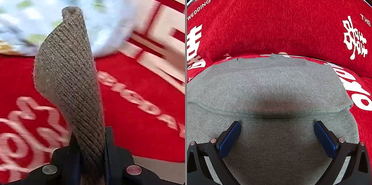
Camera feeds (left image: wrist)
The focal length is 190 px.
1. Can you see whether the point at <141, 82> or the point at <85, 174> is farther from the camera? Tell me briefly.
The point at <141, 82> is further.
2. Checking: how far is the point at <165, 31> from my camera right now? Tell me briefly.
Looks like 37.7 cm.
3. What distance is the point at <148, 64> from the camera at? Tell me briefly.
41.0 cm, roughly.
4. Along the viewing direction, how far away is the point at <127, 168>? Tell me briefly.
It's about 8.2 cm away.
